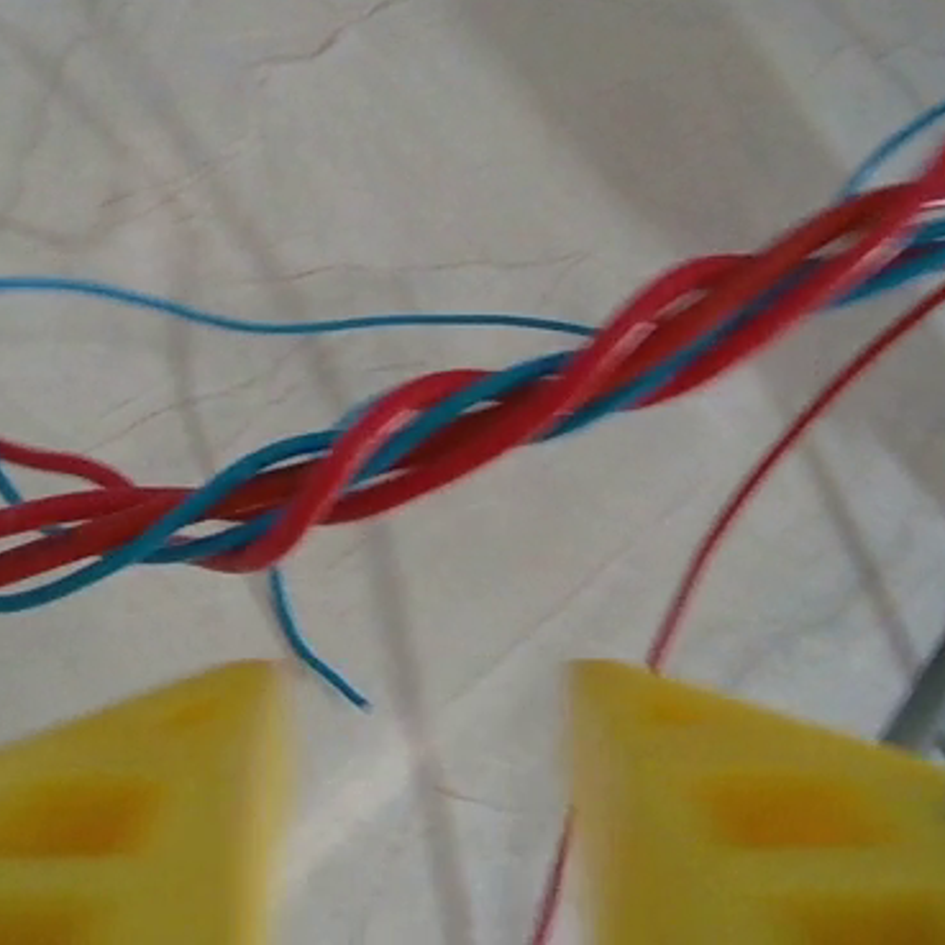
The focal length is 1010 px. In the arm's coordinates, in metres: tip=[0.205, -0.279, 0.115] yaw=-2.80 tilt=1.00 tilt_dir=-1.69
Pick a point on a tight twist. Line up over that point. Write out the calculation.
Tight twist: pixel (559, 393)
Spot straight below the gripper: (85, 733)
Offset right in the image ~ -0.002 m
Offset up in the image ~ 0.025 m
Image right, in the arm's axes = (cos(yaw), sin(yaw)) = (cos(-2.80), sin(-2.80)) = (-0.942, -0.335)
Image up, in the arm's axes = (-sin(yaw), cos(yaw)) = (0.335, -0.942)
Move = offset right * image right + offset up * image up = -0.002 * (-0.942, -0.335) + 0.025 * (0.335, -0.942) = (0.010, -0.023) m
Goal = tip + move = (0.205, -0.279) + (0.010, -0.023) = (0.215, -0.302) m
Distance to move = sqrt(0.010**2 + (-0.023)**2) = 0.025 m
Lined up to begin with (within 0.02 m)? 0.025 >= 0.02, so no
